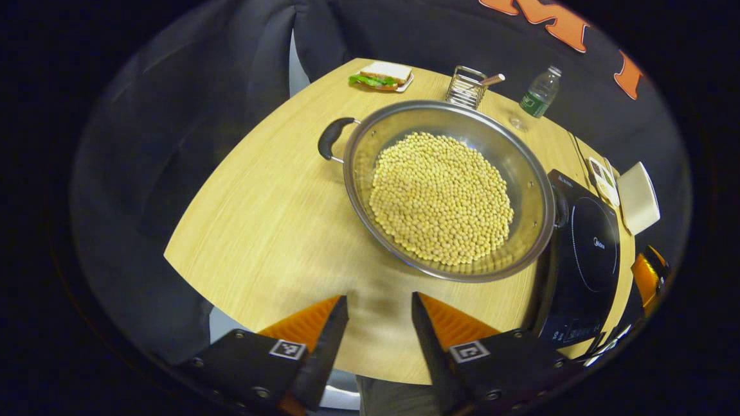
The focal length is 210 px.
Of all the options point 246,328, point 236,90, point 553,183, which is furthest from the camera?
point 236,90

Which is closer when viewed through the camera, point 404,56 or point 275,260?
point 275,260

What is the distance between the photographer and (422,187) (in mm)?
251

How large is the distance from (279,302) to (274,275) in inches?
1.36

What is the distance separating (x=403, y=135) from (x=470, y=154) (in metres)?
0.106

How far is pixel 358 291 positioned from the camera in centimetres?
20.0

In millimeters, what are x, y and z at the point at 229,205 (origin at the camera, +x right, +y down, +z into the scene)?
(-195, -2, 238)

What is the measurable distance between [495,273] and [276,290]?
227 millimetres

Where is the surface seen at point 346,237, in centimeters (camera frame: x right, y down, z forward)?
(-2.6, 3.8, 22.8)

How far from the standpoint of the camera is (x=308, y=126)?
12.40 inches

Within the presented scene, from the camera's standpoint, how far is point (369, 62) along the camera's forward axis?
469mm

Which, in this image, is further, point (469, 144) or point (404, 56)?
point (404, 56)

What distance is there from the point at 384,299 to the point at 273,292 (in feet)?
0.399

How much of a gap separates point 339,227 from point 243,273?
0.136 meters

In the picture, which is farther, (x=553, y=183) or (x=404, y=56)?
(x=404, y=56)

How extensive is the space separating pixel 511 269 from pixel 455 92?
383mm

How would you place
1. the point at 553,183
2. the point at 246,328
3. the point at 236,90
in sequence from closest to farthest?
1. the point at 246,328
2. the point at 553,183
3. the point at 236,90

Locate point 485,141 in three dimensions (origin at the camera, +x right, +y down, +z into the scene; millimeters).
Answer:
(174, -114, 260)

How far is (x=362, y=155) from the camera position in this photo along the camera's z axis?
0.757 ft

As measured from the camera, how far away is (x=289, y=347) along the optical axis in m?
0.061

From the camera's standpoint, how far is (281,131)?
0.309m

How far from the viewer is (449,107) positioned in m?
0.248

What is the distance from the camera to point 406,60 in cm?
49.1
